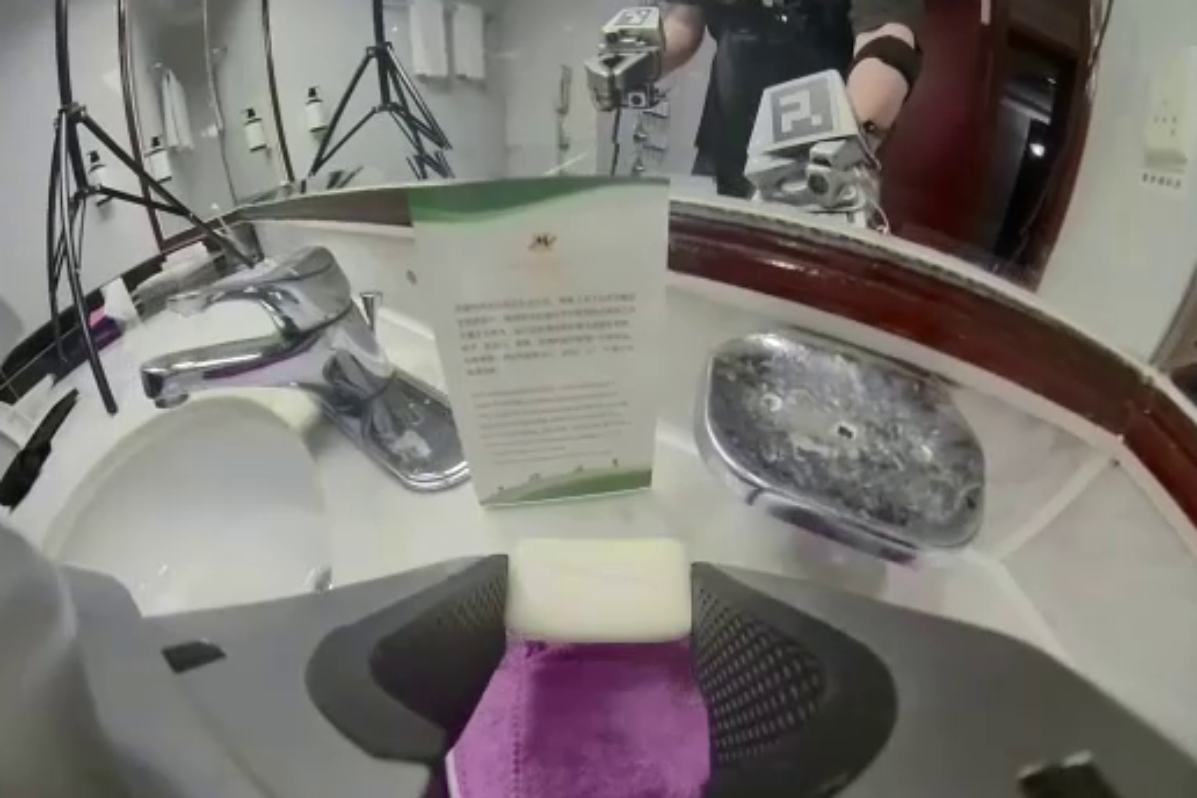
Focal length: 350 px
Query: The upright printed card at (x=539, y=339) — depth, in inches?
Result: 5.3 in
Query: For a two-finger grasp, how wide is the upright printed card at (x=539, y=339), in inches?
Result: 3.5 in
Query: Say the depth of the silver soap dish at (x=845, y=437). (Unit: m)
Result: 0.101 m
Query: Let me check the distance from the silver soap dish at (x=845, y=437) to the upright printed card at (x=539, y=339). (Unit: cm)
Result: 11.6 cm
